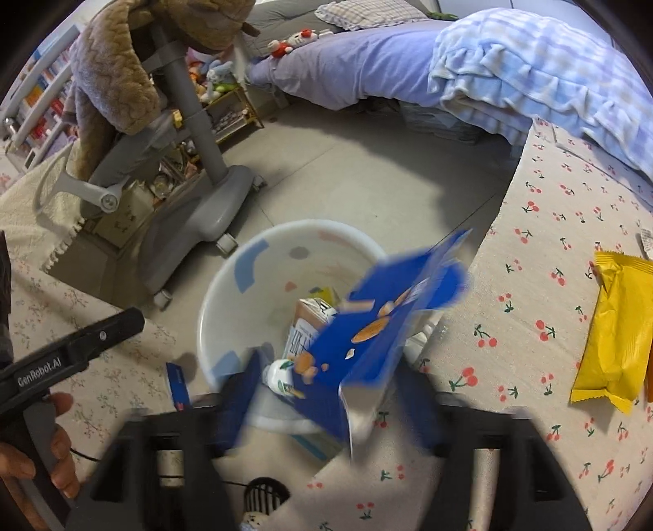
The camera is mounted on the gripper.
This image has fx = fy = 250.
Prompt: What's the depth of the point at <400, 79> in this frame? (in cm)
Response: 43.8

Prompt: Nearer to camera: the white patterned bin @ <229, 294>, or the cherry-print tablecloth @ <531, 286>?
Response: cherry-print tablecloth

Prompt: Compare the depth of the point at <263, 349> and the point at <237, 180>. Which is farther?
Response: point at <237, 180>

Prompt: What's the depth to the point at <524, 233>? (in cm)
Response: 15.1

Prompt: Work out how far the point at <466, 304> is from the camera's viewpoint. (in cm)
Response: 14.6

